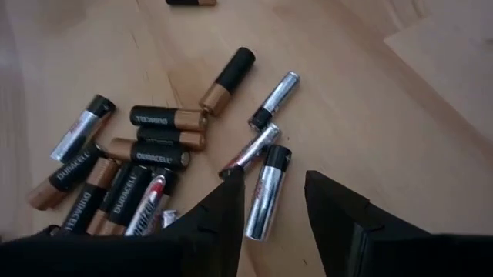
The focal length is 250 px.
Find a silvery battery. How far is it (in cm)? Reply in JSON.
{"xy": [259, 120], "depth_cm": 14.6}
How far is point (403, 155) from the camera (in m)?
0.133
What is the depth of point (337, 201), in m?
0.075
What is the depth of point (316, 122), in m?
0.148
